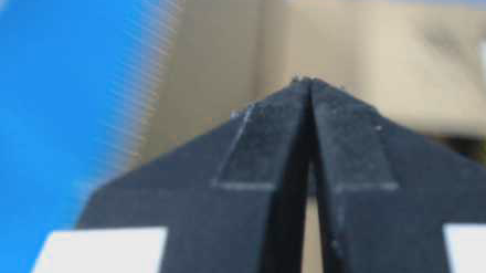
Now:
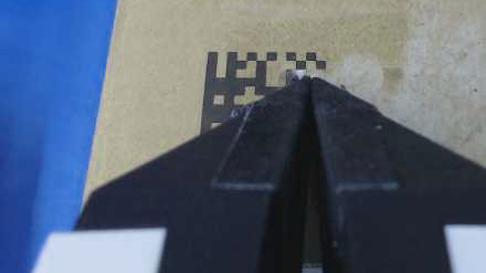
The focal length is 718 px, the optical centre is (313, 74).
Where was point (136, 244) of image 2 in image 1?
on the gripper
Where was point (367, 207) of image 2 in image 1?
on the gripper
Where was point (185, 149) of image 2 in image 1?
on the gripper
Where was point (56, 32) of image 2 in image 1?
out of view
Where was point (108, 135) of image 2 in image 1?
out of view
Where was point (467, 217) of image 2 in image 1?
on the gripper
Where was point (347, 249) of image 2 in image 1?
on the gripper
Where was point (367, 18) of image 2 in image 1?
out of view
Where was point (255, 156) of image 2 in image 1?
on the gripper
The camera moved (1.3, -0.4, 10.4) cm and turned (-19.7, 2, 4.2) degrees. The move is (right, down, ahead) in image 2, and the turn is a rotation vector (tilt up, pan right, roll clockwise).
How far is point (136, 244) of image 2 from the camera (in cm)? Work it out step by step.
Same point in image 1: it moves with the camera, so can't triangulate
Estimated depth ≈ 8.2 cm
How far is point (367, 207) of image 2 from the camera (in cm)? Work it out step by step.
Same point in image 1: it moves with the camera, so can't triangulate
Estimated depth ≈ 9.2 cm
